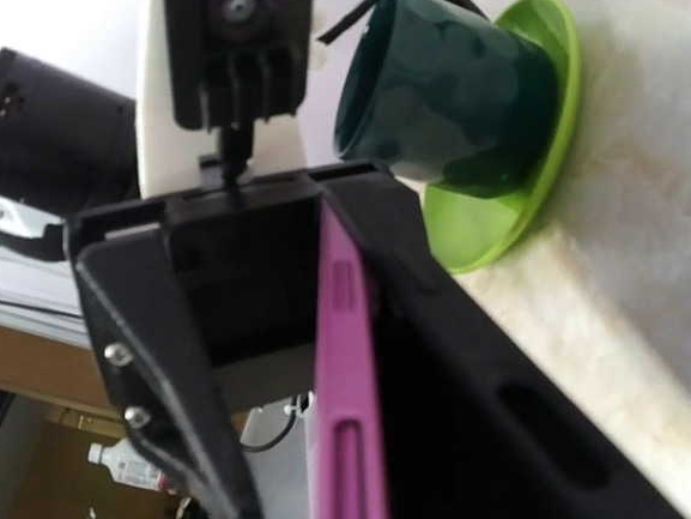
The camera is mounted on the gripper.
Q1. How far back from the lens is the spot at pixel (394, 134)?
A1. About 0.258 m.

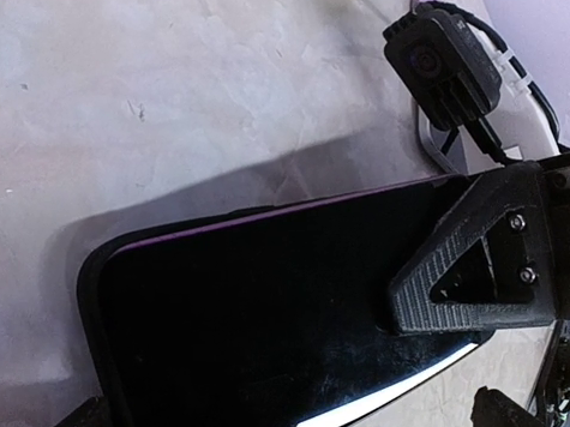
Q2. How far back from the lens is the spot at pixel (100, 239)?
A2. About 0.106 m.

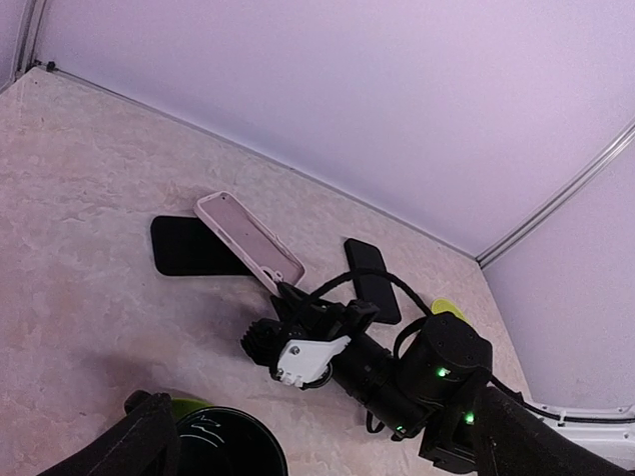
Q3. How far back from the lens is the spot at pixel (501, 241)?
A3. About 0.931 m.

